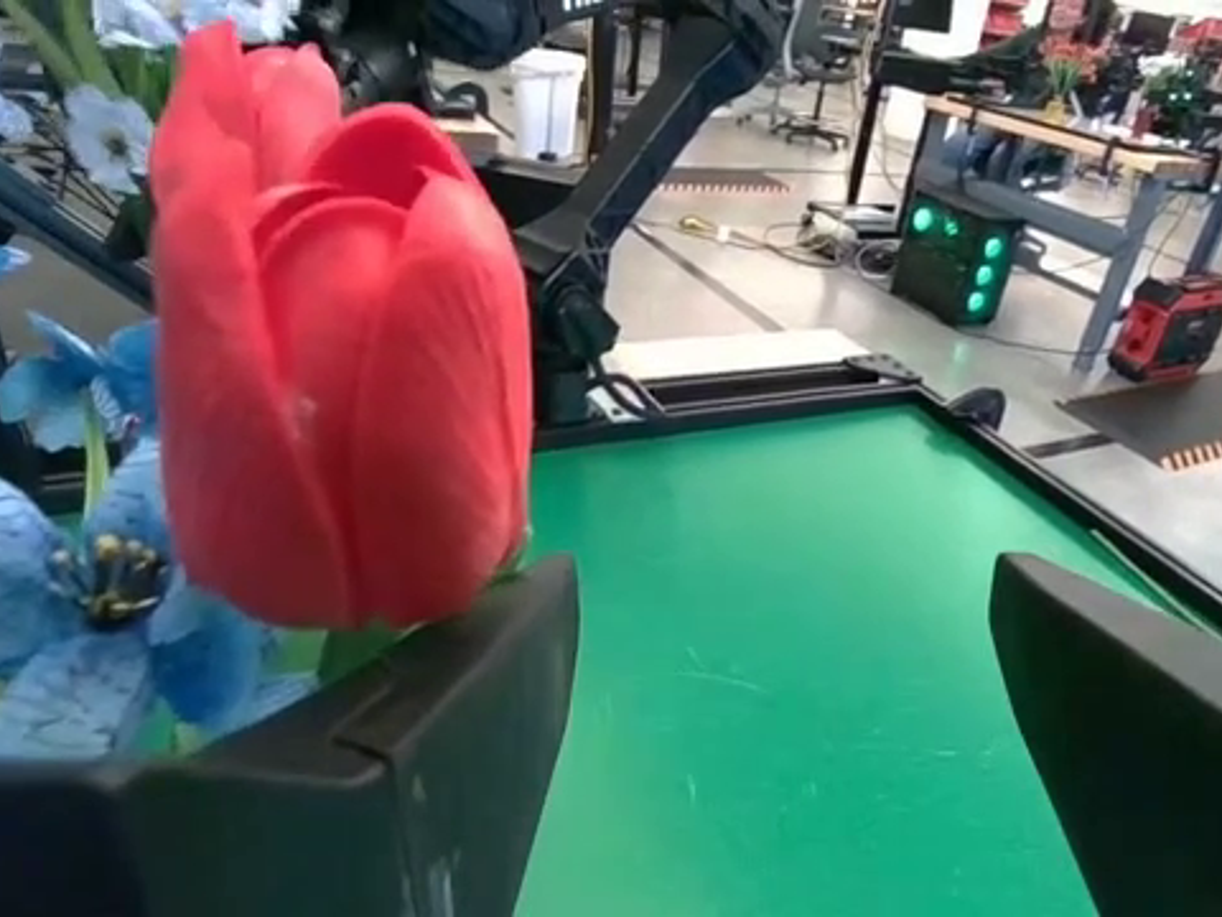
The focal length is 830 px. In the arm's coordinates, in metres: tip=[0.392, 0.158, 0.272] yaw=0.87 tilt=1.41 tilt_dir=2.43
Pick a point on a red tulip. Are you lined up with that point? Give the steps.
Red tulip: pixel (337, 345)
Where the gripper would land if lowered vertically: below the image
Error right in the image ≈ -0.043 m
Error up in the image ≈ -0.025 m (as if seen from straight overhead; perspective puts the point's pixel above the landing spot)
Image right, in the arm's axes = (cos(yaw), sin(yaw)) = (cos(0.87), sin(0.87)) = (0.645, 0.764)
Image up, in the arm's axes = (-sin(yaw), cos(yaw)) = (-0.764, 0.645)
Move = error right · image right + error up · image up = -0.043 · (0.645, 0.764) + (-0.025) · (-0.764, 0.645) = (-0.009, -0.049) m
Target = tip + move = (0.392, 0.158) + (-0.009, -0.049) = (0.383, 0.109) m
Distance to move = √((-0.009)² + (-0.049)²) = 0.050 m
Lined up (within 0.02 m)? 0.050 ≥ 0.02, so no
